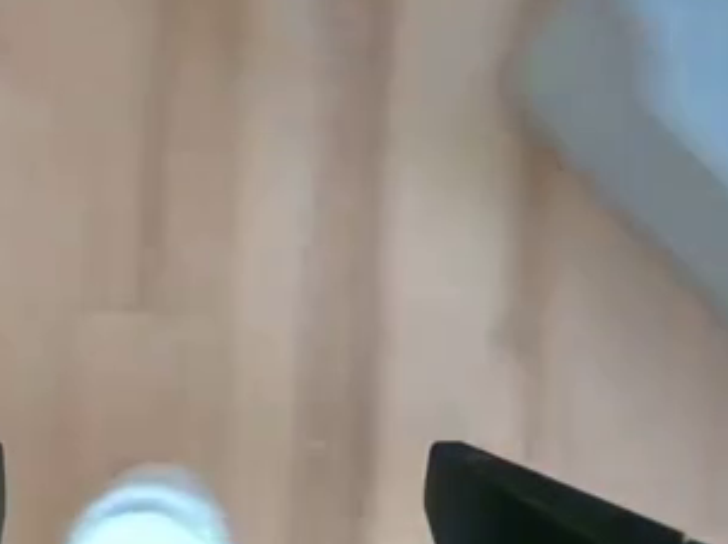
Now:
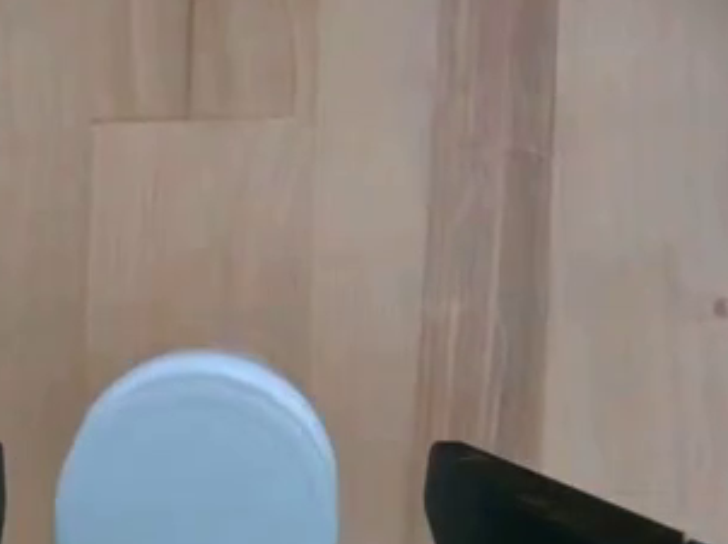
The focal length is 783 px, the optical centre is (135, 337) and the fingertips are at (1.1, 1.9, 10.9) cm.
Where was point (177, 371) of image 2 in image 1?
[138, 491]
